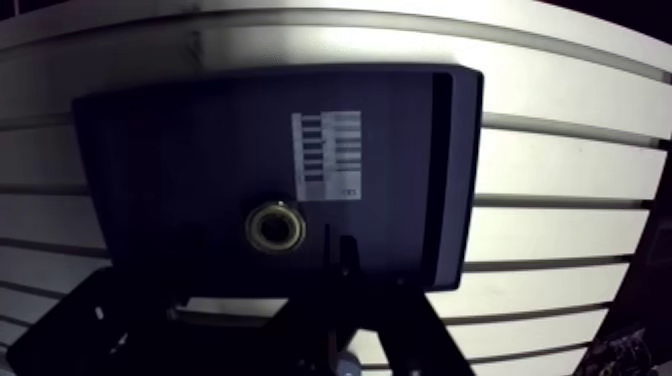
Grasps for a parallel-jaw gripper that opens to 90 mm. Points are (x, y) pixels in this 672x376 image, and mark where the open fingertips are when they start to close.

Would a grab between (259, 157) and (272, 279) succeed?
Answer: No

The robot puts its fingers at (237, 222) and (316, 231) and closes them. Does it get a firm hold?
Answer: Yes

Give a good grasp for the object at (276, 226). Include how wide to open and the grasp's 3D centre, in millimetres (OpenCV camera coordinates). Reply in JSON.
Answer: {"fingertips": [[229, 211], [323, 235]], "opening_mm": 56, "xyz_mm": [-32, 14, 217]}

